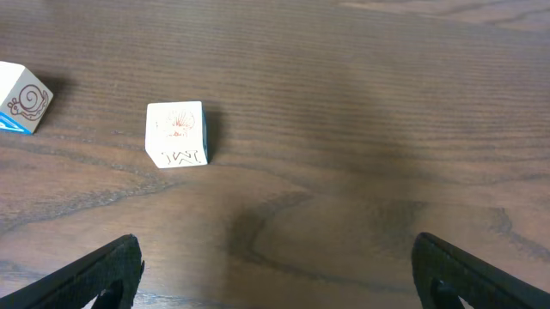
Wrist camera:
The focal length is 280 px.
- the block at [26, 95] horizontal offset from tool tip: 5.6 inches left
- fingertip plane to the block at [26, 95]: 3.4 inches
